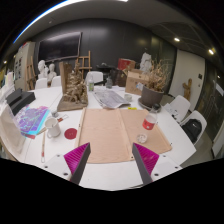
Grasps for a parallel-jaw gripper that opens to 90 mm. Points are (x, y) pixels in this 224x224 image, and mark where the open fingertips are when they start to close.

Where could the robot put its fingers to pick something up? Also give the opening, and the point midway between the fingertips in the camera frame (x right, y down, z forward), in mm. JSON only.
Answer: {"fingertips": [[148, 107], [160, 115]], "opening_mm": 73, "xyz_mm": [193, -2, 370]}

